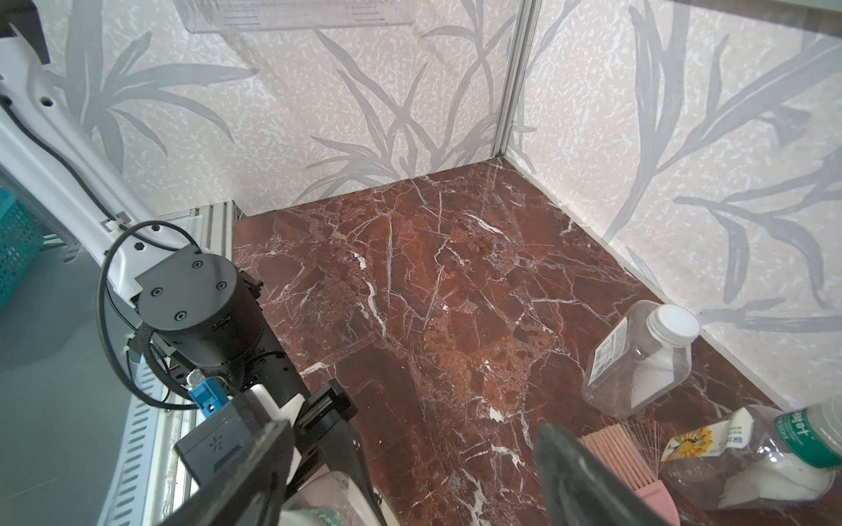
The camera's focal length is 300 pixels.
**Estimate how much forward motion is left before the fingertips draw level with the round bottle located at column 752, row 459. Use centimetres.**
10.9 cm in the pointing direction.

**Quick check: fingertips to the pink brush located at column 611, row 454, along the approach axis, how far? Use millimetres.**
171 mm from the fingertips.

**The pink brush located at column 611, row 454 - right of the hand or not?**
yes

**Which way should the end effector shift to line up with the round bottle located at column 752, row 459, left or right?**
Looks like right.

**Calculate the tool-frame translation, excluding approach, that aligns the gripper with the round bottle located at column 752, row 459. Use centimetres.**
Go 31.2 cm to the right and 18.1 cm down.

